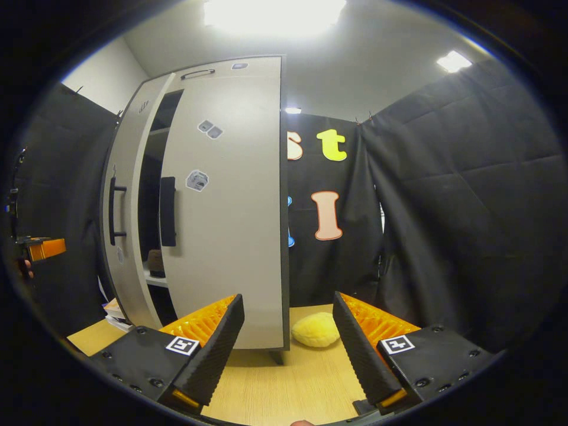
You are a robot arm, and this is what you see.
Which one is more in the foreground, the point at [225, 271] or the point at [415, 206]?
Answer:
Comparing the point at [225, 271] and the point at [415, 206], the smaller distance from the camera belongs to the point at [225, 271].
What is the true 3D distance from the point at [189, 154] to the point at [406, 242]?
Answer:
Straight-line distance, the point at [189, 154] to the point at [406, 242]: 95.1 cm.
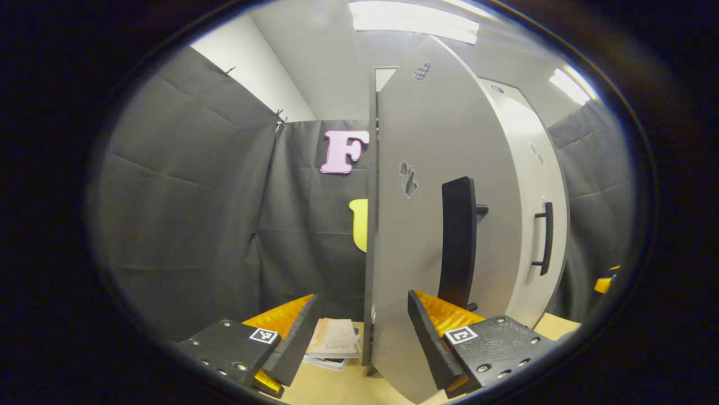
Which one is more in the foreground, the point at [223, 139] or the point at [259, 109]?
Answer:
Comparing the point at [223, 139] and the point at [259, 109], the smaller distance from the camera belongs to the point at [223, 139].
What is the true 3D distance from the point at [223, 139] to the point at [259, 109]?
Answer:
Straight-line distance, the point at [223, 139] to the point at [259, 109]: 42.3 cm.
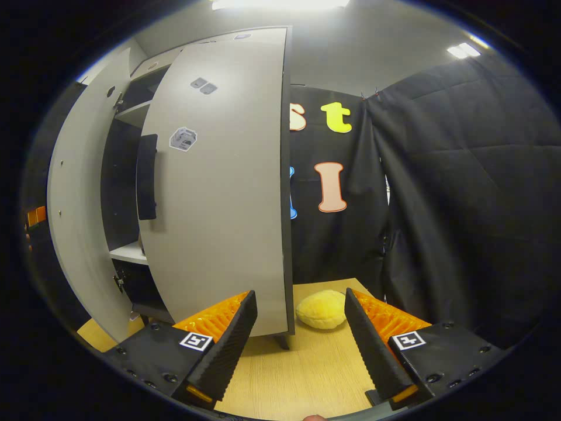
Which one is more in the foreground, the point at [360, 337] or the point at [183, 285]?
Answer:
Comparing the point at [360, 337] and the point at [183, 285], the smaller distance from the camera belongs to the point at [360, 337].
What is the true 3D distance from the point at [179, 265] to the point at [360, 337]?
Answer:
Straight-line distance, the point at [179, 265] to the point at [360, 337]: 28.4 cm.
